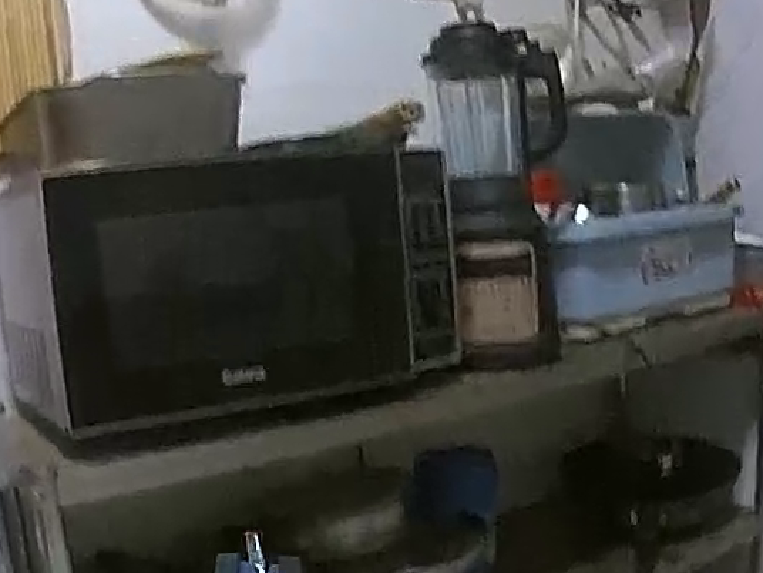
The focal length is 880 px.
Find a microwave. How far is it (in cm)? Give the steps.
Location: (188, 291)
Edges: (213, 157), (240, 412)
Apparent size = sqrt((240 - 213)**2 + (412 - 157)**2) = 256 px
Real size ~ 26.0 cm
Depth = focal length * real size / apparent size = 880 * 26.0 / 256 = 89.4 cm
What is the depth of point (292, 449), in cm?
91.3
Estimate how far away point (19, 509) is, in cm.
92.2
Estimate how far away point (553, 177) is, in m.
1.204
